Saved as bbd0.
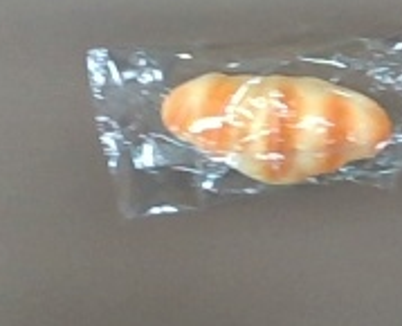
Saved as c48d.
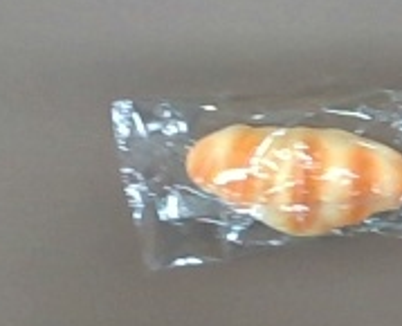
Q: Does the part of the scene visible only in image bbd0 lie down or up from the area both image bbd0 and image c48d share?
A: down
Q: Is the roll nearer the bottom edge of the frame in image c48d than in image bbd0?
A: yes
